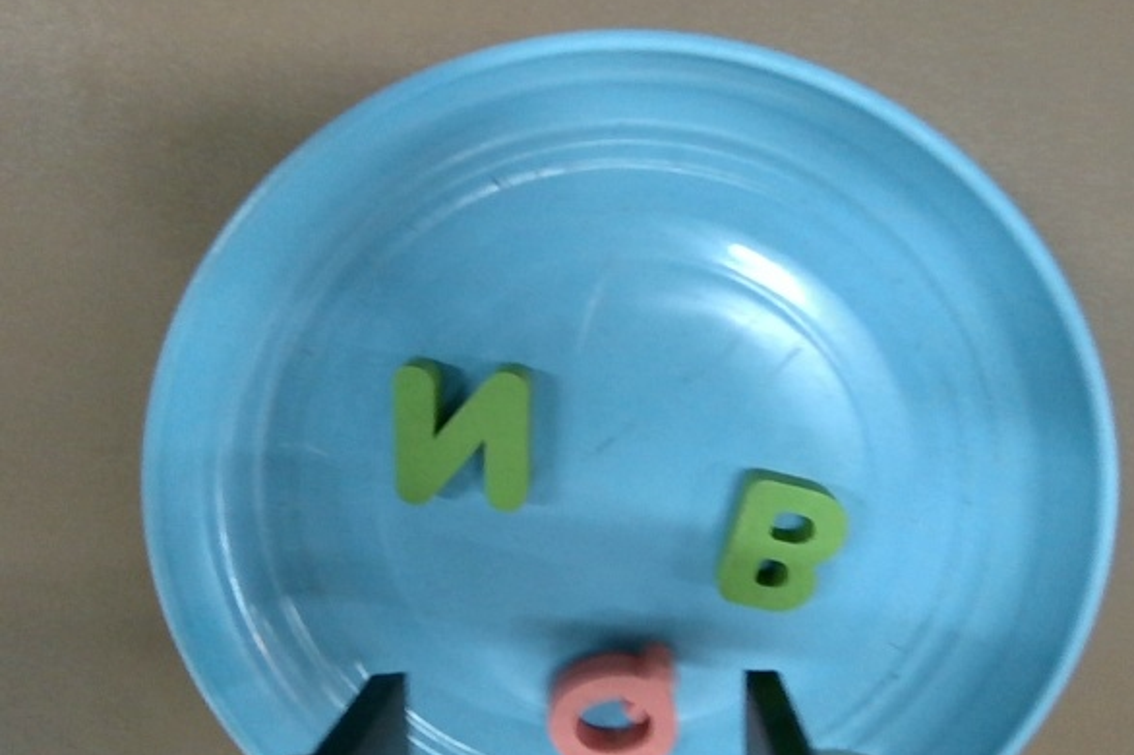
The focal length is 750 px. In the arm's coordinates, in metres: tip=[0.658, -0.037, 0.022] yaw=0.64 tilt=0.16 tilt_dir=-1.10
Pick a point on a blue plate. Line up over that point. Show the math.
Blue plate: at (929, 347)
Where the gripper would land: (580, 657)
Offset right in the picture ≈ 0.073 m
Offset up in the picture ≈ 0.075 m
Picture right, in the arm's axes = (cos(yaw), sin(yaw)) = (cos(0.64), sin(0.64)) = (0.802, 0.597)
Picture up, in the arm's axes = (-sin(yaw), cos(yaw)) = (-0.597, 0.802)
Move = offset right × picture right + offset up × picture up = 0.073 × (0.802, 0.597) + 0.075 × (-0.597, 0.802) = (0.014, 0.104) m
Target = tip + move = (0.658, -0.037) + (0.014, 0.104) = (0.672, 0.067) m
Length of the move = √(0.014² + 0.104²) = 0.105 m
Lined up to begin with (within 0.02 m)? 0.105 ≥ 0.02, so no
